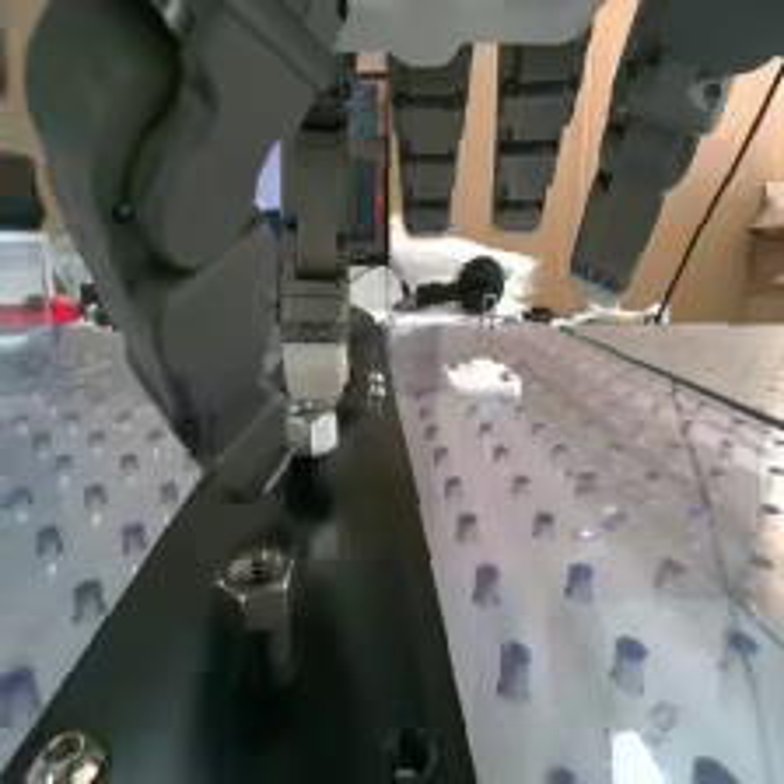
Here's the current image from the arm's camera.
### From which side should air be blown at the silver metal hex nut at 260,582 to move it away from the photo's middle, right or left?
Right

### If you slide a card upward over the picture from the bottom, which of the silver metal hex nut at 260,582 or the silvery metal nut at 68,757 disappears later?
The silver metal hex nut

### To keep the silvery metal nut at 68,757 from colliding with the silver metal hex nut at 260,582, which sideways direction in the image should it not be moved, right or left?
Right

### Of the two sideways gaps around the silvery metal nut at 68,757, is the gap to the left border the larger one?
No

